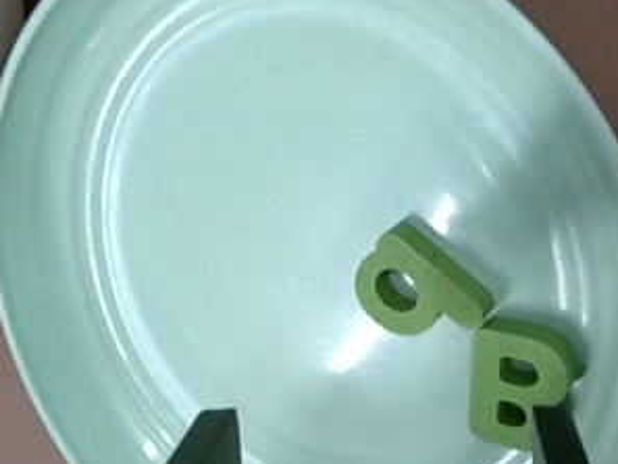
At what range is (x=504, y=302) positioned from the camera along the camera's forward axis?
194 millimetres

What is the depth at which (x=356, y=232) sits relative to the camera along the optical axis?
21.3cm

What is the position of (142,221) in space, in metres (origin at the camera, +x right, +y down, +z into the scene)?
(-0.048, -0.004, 0.249)

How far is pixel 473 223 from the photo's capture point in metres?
0.193

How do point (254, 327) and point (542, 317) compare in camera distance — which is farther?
point (254, 327)

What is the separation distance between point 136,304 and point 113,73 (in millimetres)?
73

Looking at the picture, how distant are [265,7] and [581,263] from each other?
0.325 feet

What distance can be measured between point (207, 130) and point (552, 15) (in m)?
0.100

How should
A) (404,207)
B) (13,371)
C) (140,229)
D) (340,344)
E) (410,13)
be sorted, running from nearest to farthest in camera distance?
(410,13)
(404,207)
(340,344)
(140,229)
(13,371)

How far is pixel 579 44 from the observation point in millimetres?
171

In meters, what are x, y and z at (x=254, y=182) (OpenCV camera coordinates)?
(-0.014, -0.014, 0.224)

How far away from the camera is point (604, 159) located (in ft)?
0.510

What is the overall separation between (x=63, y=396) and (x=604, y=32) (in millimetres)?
192

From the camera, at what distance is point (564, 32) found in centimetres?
17.2

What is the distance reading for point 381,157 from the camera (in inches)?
7.91

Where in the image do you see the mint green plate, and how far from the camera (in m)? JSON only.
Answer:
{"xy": [186, 186], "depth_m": 0.237}

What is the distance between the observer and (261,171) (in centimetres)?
22.2

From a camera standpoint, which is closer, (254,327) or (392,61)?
(392,61)
